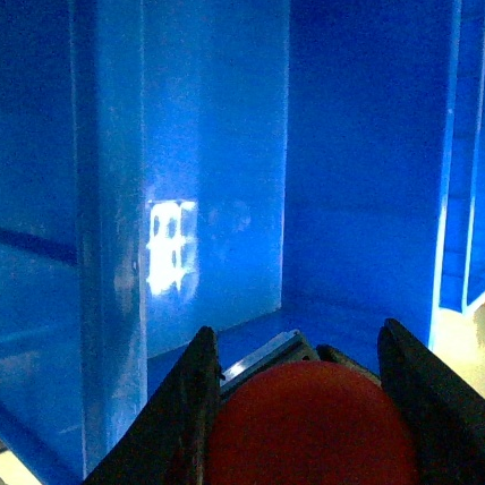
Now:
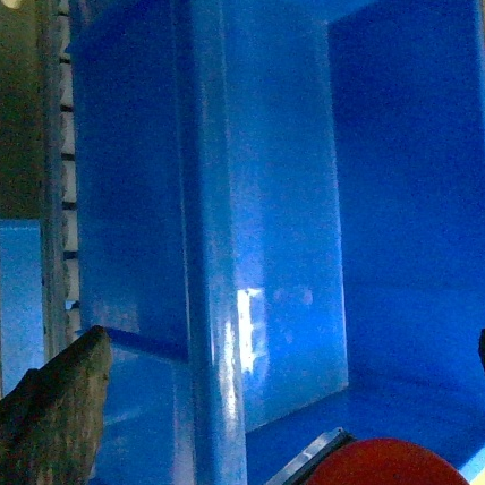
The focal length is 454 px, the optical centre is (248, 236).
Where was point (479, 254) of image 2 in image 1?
[428, 180]
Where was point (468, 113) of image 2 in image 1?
[437, 23]
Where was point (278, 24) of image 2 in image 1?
out of view
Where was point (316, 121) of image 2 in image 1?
[271, 17]
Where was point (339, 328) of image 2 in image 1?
[276, 248]
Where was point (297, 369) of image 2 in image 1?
[229, 289]
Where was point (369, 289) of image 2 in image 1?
[311, 210]
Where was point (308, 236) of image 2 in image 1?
[251, 147]
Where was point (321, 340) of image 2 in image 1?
[256, 260]
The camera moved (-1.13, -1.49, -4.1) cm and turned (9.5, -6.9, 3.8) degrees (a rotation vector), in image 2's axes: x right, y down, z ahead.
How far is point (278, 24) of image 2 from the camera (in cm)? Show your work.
Match in image 1: out of view, so can't triangulate
Depth ≈ 49.9 cm
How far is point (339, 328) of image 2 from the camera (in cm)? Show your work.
Match in image 1: (276, 248)
Lens distortion: small
Without the rotation = (276, 248) rotated by (-9.5, 6.9, -3.8) degrees = (336, 321)
Shift in y = 321 − 328 = -7 px, too small to triangulate
Depth ≈ 54.7 cm
